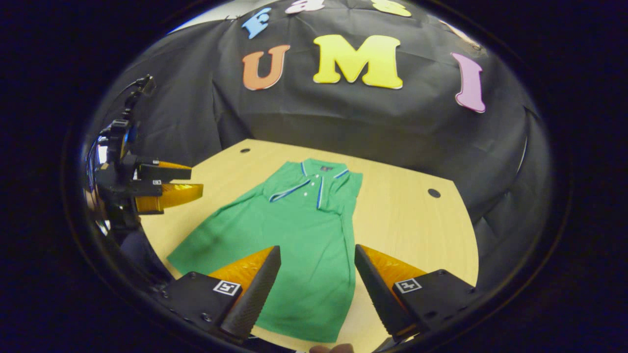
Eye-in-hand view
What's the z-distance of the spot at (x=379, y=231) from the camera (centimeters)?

32.8 cm

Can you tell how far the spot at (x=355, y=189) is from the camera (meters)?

0.461 m

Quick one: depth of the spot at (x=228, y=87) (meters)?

0.670 m

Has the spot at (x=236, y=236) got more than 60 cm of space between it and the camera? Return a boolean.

false

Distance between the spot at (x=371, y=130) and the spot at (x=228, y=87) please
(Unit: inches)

33.8 in

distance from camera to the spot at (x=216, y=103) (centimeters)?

73.6 cm

